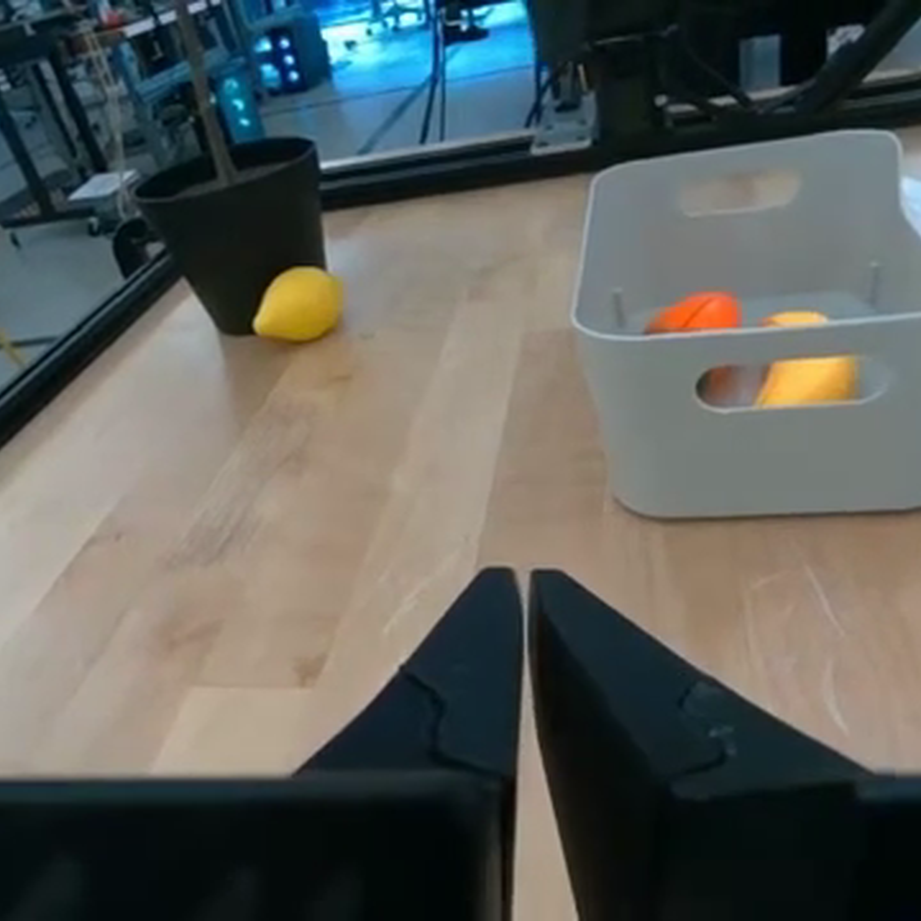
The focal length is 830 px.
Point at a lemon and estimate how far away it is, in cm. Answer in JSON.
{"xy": [298, 305], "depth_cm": 49.9}
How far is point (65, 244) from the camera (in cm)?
405.0
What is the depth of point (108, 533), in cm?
38.8
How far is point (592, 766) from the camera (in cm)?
7.6
